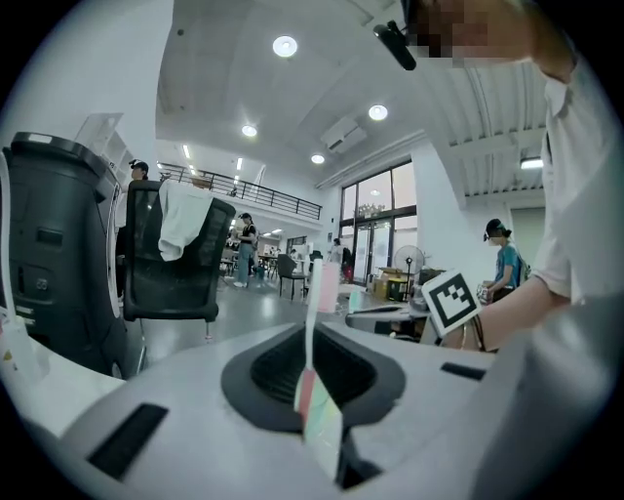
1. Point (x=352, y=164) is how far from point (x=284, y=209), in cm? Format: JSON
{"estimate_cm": 310.5}
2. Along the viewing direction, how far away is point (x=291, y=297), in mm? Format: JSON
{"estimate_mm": 2642}
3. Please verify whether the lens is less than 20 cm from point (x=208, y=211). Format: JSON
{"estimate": false}
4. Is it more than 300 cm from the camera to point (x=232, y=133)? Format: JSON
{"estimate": true}
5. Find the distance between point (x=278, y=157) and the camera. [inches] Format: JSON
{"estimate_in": 210.9}
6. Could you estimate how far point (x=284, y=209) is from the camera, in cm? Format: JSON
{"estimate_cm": 573.6}
